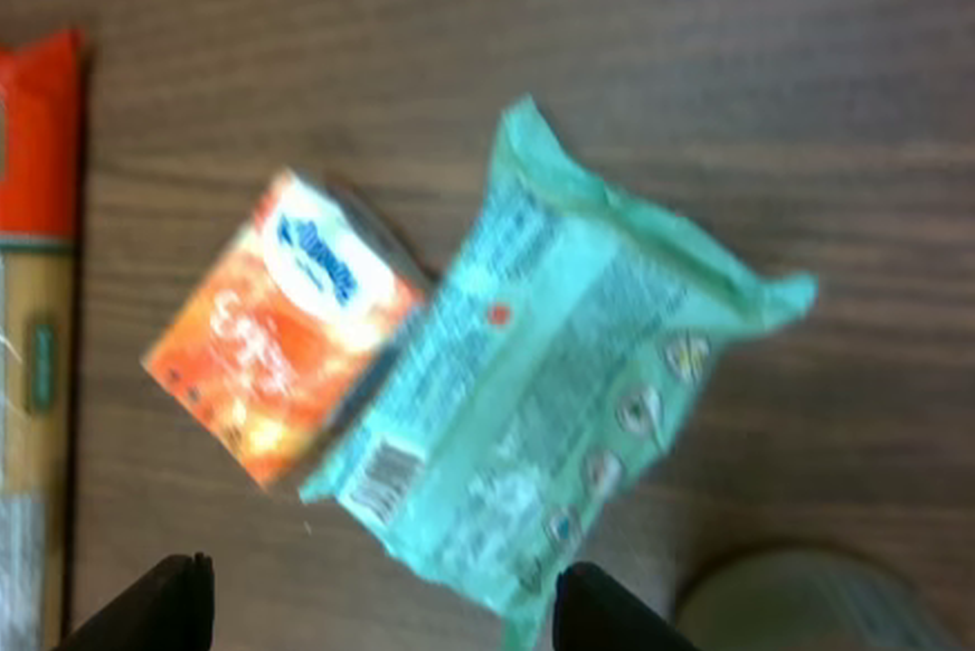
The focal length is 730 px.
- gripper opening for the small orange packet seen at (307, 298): 5 centimetres
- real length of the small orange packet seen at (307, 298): 8 centimetres
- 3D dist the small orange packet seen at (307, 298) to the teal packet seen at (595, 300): 7 centimetres
